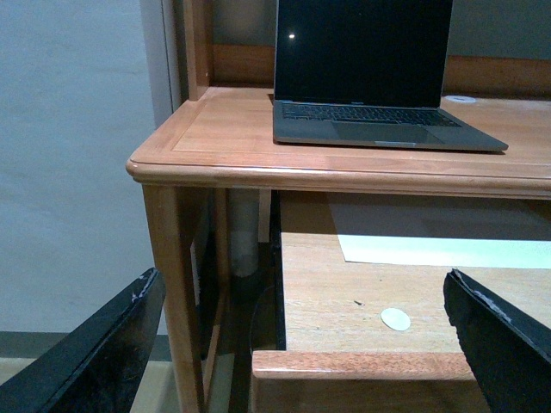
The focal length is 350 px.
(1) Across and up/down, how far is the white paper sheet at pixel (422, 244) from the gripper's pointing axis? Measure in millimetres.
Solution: It's 158 mm right and 157 mm down in the gripper's frame.
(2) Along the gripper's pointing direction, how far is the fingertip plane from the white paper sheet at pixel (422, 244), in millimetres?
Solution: Approximately 238 mm.
